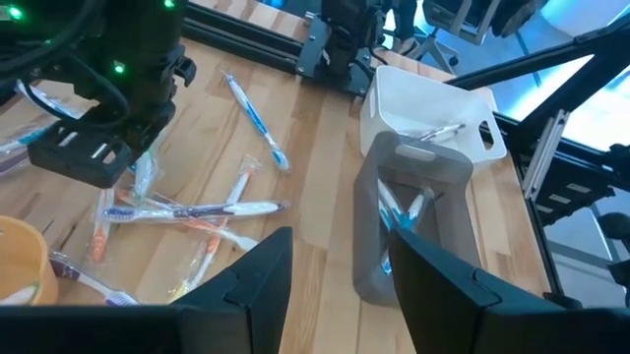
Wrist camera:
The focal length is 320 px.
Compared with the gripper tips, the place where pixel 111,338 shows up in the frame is lower.
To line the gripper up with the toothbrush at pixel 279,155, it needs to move 6.1 cm left.
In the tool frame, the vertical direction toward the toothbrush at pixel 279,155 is down.
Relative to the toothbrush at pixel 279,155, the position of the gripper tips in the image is lower.
